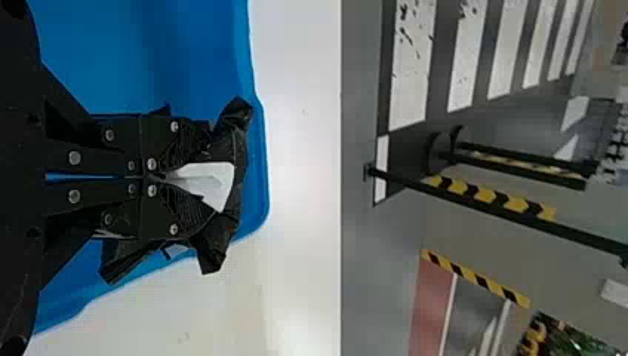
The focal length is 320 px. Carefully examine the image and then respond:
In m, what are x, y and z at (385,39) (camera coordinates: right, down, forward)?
(0.371, -0.715, 1.659)

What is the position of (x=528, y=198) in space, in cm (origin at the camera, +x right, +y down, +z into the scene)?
(139.1, 13.8, 207.0)

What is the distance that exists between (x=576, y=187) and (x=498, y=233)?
0.546 meters

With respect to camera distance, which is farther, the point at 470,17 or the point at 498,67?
the point at 498,67

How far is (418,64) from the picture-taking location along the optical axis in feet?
6.330

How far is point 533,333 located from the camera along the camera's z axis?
343.47 inches

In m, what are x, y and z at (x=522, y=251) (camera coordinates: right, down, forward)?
(1.348, 0.484, 2.063)

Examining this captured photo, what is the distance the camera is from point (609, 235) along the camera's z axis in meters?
1.687

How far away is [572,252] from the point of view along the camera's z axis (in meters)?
1.859

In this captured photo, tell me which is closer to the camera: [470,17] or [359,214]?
[359,214]

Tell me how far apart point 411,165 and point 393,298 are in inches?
44.57

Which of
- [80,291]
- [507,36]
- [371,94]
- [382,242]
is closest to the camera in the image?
[80,291]

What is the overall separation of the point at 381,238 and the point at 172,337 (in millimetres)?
1939

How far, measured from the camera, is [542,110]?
4.236 metres

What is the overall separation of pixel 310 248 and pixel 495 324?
6.324 metres

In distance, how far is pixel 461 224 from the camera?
233.2 cm

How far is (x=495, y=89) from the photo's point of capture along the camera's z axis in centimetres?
289.8

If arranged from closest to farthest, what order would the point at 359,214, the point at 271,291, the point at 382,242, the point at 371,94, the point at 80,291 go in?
the point at 80,291
the point at 271,291
the point at 371,94
the point at 359,214
the point at 382,242

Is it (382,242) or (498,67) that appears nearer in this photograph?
(382,242)

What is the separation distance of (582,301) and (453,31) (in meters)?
1.844

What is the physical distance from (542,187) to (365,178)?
1.296 m

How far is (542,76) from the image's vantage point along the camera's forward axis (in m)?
3.831

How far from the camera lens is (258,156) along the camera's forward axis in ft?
0.940
